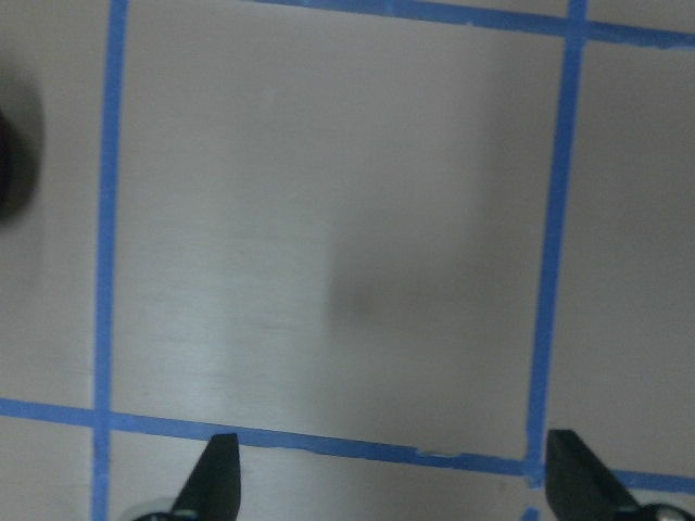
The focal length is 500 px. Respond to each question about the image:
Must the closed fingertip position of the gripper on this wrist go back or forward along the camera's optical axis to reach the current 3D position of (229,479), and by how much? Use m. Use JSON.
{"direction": "back", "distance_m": 0.026}

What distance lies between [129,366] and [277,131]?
152mm

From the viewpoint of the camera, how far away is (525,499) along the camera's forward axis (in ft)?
0.91

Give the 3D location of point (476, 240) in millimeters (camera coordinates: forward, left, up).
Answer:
(271, -68, 12)

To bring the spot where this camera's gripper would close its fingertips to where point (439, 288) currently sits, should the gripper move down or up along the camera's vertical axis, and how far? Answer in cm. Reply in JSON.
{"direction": "up", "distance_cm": 4.4}

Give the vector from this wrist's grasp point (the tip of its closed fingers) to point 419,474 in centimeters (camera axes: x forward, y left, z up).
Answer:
(11.8, -2.6, -6.0)

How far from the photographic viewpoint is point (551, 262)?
0.892 ft

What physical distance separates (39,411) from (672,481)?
1.156ft

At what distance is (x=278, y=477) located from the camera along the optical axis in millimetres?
279

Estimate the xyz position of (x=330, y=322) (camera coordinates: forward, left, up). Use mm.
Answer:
(275, 11, -33)

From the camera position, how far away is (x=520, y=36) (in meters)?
0.27

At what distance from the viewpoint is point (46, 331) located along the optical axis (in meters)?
0.28

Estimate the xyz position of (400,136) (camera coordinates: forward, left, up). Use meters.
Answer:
(0.269, -0.027, 0.068)

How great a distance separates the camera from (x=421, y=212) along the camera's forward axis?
0.889ft

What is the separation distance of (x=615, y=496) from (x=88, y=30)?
1.006ft

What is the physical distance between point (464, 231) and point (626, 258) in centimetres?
8.8

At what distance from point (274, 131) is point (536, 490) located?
24.3cm

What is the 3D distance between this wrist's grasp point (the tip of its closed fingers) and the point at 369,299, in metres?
0.12

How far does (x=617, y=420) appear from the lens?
0.28 m

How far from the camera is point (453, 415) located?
276mm

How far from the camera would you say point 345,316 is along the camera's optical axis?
27.4 centimetres

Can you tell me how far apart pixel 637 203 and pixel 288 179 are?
188mm
